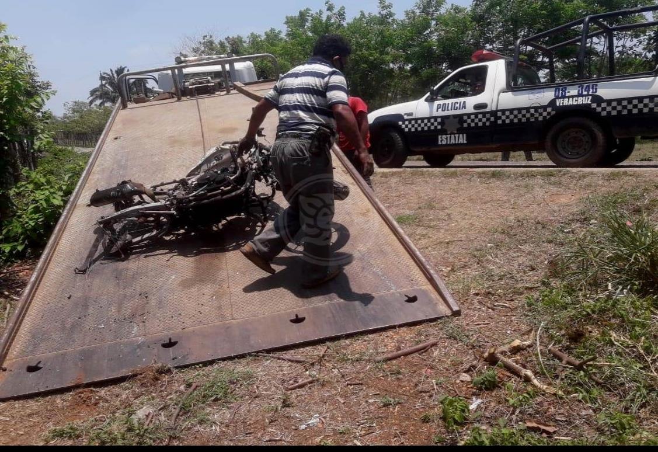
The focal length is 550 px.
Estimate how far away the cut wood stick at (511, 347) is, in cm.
287.3
